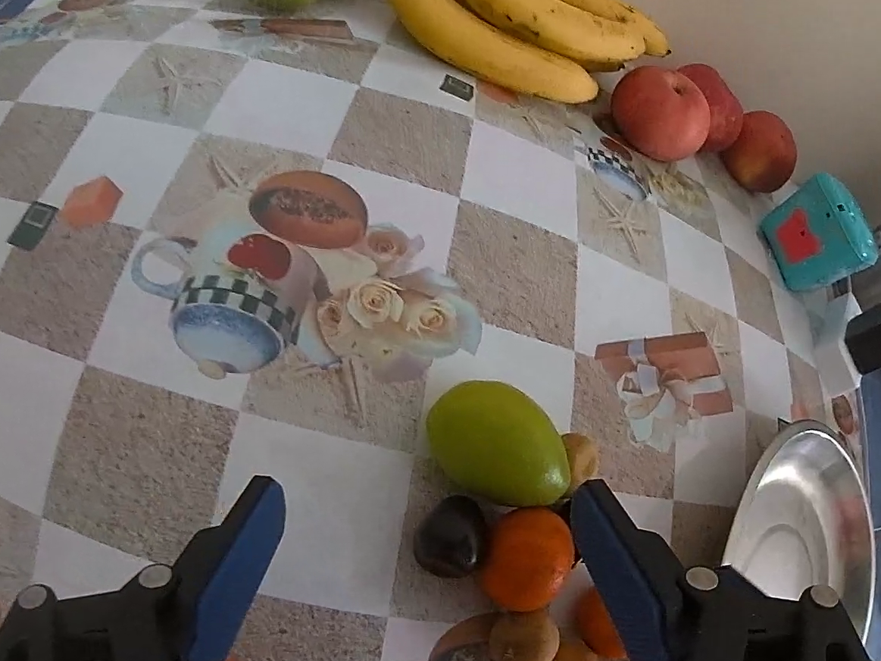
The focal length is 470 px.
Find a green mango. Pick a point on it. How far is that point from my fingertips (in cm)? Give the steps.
Where the fingertips would meet: pixel (422, 478), depth ≈ 13.1 cm
Green mango: pixel (495, 452), depth ≈ 14.8 cm
Forward = object depth - fingertip depth = 14.8 - 13.1 = 1.7 cm
Right of the fingertips ≈ 2.4 cm
Down from the fingertips ≈ -0.4 cm
Total distance = √(forward² + right² + down²) = √(1.7² + 2.4² + (-0.4)²) = 3.0 cm
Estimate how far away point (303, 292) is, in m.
0.178
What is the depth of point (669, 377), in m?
0.220
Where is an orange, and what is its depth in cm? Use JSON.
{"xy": [526, 558], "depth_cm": 13.7}
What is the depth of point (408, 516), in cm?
16.2
